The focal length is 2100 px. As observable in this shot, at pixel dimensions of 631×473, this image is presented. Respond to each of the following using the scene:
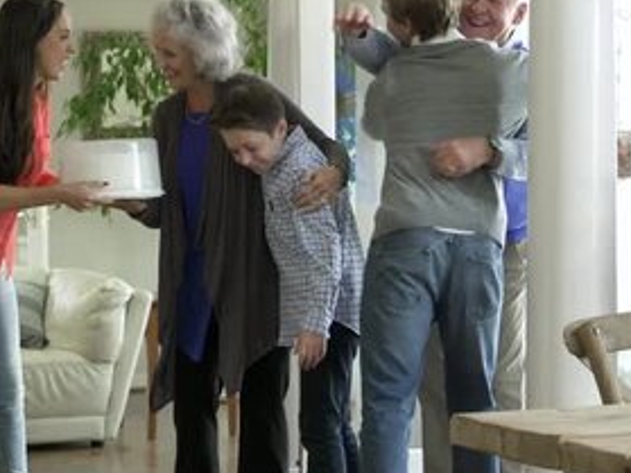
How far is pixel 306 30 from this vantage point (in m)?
6.22

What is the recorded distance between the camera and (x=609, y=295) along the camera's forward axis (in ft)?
16.4

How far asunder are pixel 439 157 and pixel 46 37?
3.55 feet

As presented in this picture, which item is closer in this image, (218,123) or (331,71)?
(218,123)

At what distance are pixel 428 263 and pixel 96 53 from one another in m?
6.78

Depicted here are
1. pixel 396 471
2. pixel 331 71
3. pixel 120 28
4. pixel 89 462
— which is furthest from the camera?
pixel 120 28

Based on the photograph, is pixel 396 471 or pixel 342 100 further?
pixel 342 100

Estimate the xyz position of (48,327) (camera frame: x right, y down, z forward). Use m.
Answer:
(-1.12, 0.38, 8.99)

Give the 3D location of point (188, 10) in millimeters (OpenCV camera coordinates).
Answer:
(-312, -559, 5218)

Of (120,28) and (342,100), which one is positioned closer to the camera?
(342,100)

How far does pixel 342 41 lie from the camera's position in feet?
16.9

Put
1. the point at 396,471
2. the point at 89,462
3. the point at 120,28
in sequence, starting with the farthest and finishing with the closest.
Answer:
the point at 120,28 → the point at 89,462 → the point at 396,471

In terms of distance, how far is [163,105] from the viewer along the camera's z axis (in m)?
5.36

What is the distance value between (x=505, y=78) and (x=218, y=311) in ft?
2.98

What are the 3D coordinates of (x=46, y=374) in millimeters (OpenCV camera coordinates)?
(-1086, 558, 8618)

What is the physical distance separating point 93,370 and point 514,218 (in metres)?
3.58

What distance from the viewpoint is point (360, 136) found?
6.26 metres

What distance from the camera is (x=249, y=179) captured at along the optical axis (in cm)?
514

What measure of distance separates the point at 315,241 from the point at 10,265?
0.86m

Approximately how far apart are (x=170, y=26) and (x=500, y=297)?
3.46 feet

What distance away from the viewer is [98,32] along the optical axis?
37.8 feet

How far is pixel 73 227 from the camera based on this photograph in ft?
37.5

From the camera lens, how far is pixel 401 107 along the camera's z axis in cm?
504
